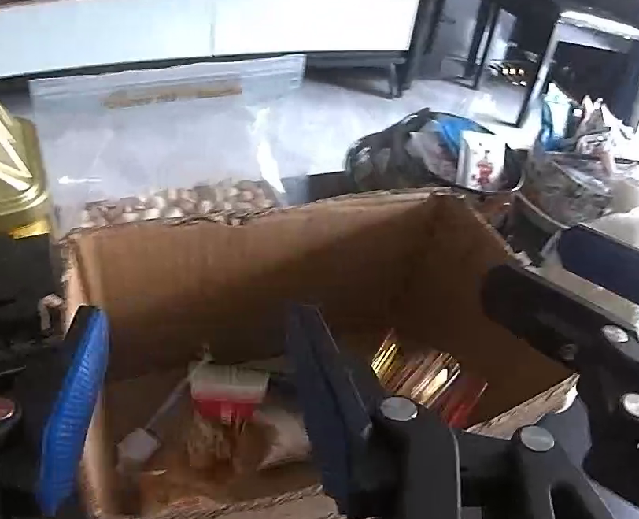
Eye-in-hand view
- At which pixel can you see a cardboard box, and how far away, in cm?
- (281, 242), 27.5 cm
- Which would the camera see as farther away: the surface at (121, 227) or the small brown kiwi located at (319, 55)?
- This image doesn't seem to have a small brown kiwi in it.
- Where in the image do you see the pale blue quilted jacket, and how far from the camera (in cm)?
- I don't see any pale blue quilted jacket in this image.
